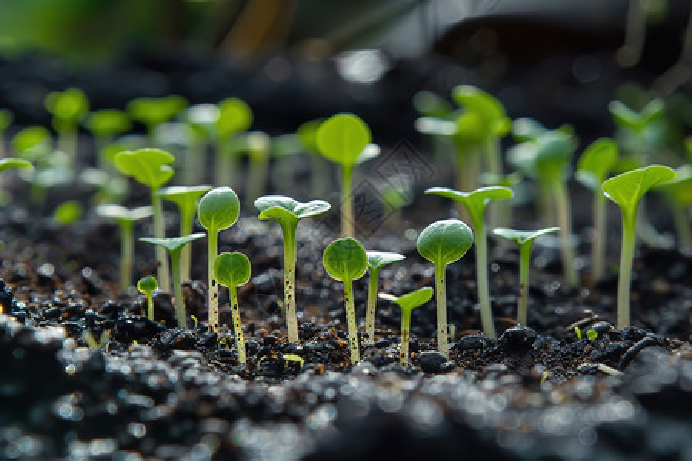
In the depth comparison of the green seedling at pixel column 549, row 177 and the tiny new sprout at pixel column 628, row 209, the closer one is the tiny new sprout.
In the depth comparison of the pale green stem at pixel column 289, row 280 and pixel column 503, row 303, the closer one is the pale green stem at pixel column 289, row 280.
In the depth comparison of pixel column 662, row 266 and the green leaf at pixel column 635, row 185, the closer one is the green leaf at pixel column 635, row 185.
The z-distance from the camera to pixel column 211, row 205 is 25.5 cm.
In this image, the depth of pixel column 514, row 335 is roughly 26.2 cm.
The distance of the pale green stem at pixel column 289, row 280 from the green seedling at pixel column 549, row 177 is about 11.6 cm.
